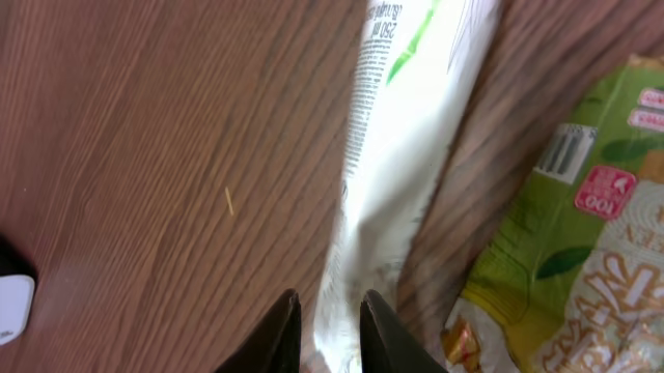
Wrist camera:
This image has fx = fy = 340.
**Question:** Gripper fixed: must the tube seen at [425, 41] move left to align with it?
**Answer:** Yes.

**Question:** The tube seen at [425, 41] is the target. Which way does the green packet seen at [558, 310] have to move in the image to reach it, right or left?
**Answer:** Left.

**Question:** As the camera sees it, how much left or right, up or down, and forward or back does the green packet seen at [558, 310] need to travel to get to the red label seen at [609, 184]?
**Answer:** Right by 1.0 cm, up by 4.2 cm, back by 0.8 cm.

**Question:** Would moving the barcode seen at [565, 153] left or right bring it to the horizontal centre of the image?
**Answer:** Left.

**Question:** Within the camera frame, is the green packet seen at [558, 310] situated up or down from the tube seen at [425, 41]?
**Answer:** Down.

